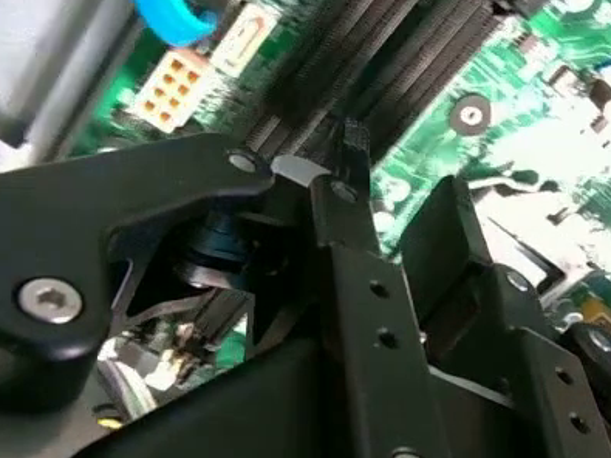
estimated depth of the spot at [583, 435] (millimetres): 81
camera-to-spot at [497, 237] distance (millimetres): 178
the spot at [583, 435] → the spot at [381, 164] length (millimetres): 103
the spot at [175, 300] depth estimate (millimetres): 108
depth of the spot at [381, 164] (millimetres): 172
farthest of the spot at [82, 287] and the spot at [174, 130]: spot at [174, 130]
